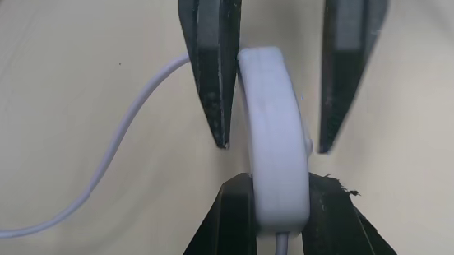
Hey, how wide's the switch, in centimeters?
1.3 cm.
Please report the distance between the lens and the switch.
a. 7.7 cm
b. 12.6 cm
a.
